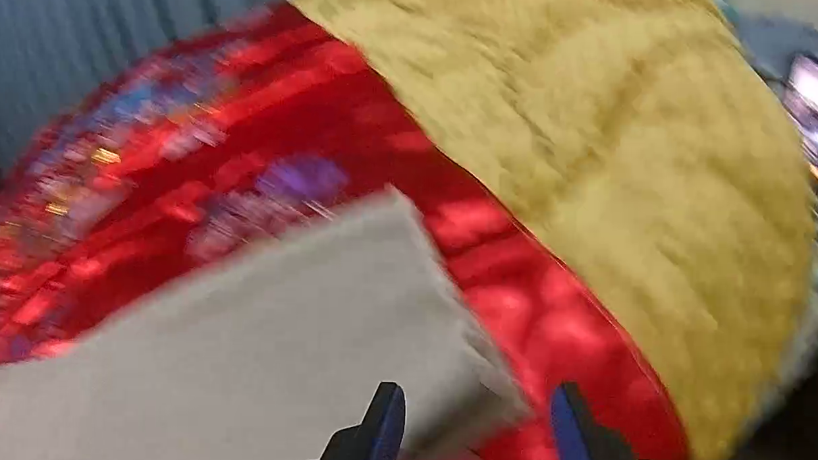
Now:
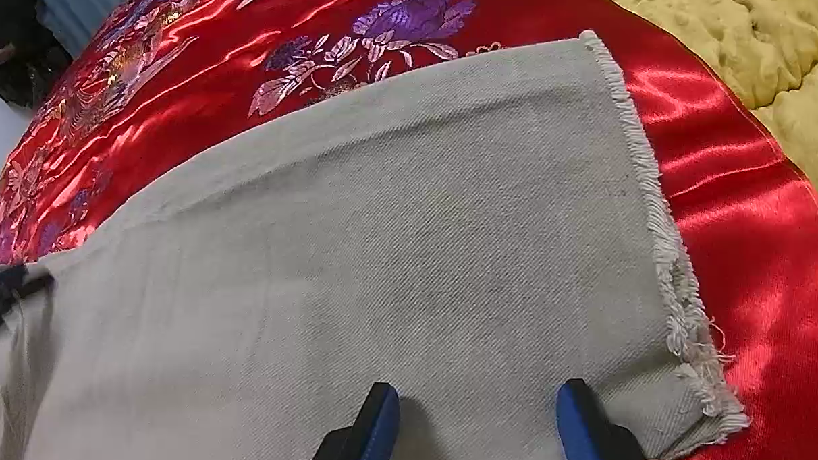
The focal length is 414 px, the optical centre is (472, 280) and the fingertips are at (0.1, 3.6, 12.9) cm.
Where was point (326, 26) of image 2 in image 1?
[236, 182]
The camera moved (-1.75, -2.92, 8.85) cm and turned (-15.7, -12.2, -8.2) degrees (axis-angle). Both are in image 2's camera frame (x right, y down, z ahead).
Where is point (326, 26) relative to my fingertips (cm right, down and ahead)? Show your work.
Match in image 1: (236, 182)
Lens distortion: too large to triangulate
Depth by eye ≈ 20.5 cm
Right of the camera ≈ -8.9 cm
Down from the camera ≈ -15.4 cm
From the fingertips = (right, down, depth) − fingertips = (-8.9, -15.4, 20.5) − (0.1, 3.6, 12.9) = (-9.0, -19.0, 7.6) cm
Between the fingers? no
